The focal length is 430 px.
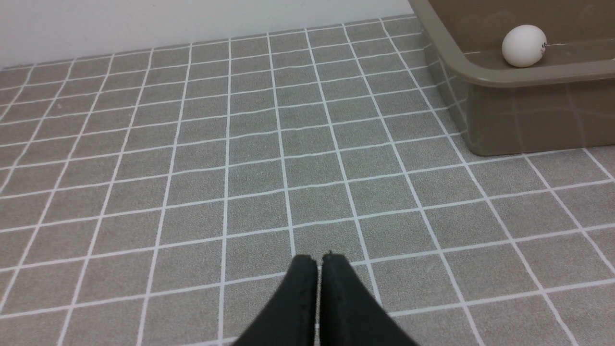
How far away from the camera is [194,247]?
0.304 meters

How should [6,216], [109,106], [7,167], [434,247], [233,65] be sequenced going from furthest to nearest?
[233,65], [109,106], [7,167], [6,216], [434,247]

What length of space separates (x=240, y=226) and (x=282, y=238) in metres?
0.034

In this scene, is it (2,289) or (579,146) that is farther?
(579,146)

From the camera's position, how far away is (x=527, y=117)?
31.1cm

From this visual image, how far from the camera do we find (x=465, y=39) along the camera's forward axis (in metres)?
0.459

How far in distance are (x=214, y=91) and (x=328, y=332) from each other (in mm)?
400

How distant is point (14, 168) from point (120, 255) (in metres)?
0.165

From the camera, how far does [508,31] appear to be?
45.7 centimetres

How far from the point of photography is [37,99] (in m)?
0.472

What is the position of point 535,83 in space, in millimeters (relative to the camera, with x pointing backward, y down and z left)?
(-268, -58, -139)

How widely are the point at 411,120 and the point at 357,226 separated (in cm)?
13.6

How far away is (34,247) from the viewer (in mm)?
315

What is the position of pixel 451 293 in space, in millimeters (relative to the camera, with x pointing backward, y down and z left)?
(-263, 70, -86)

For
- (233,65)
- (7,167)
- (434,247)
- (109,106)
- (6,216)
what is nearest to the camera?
(434,247)

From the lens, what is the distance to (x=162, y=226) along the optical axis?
32.1 centimetres

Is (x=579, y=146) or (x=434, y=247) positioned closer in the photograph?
(x=434, y=247)

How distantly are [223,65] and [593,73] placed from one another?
0.366m

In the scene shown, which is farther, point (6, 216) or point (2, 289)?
point (6, 216)

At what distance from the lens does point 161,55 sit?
0.527m

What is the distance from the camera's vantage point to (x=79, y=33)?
527 mm

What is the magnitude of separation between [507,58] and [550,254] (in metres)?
0.239

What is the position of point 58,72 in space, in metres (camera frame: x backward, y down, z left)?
(-0.515, -0.125, 0.296)
